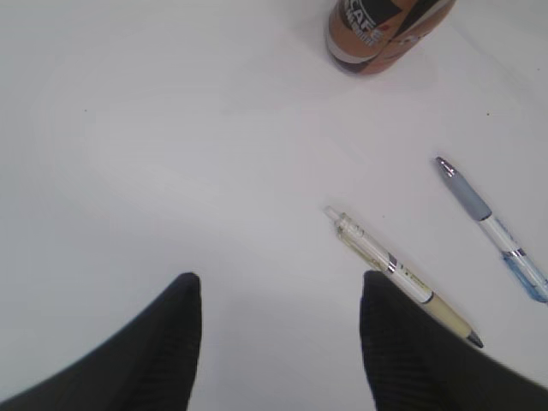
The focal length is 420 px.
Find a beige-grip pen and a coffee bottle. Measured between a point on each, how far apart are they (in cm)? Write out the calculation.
Beige-grip pen: at (351, 233), depth ≈ 29.3 cm
Coffee bottle: at (372, 32), depth ≈ 25.0 cm
Offset across the image ≈ 12.3 cm
Depth offset = 29.3 − 25.0 = 4.3 cm
Distance = √(offset across the image² + depth offset²) = √(12.3² + 4.3²) = 13.0 cm
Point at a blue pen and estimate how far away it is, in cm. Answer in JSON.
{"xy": [533, 280], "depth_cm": 31.5}
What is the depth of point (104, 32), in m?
0.284
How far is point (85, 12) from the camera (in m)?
0.283
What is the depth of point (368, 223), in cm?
30.6
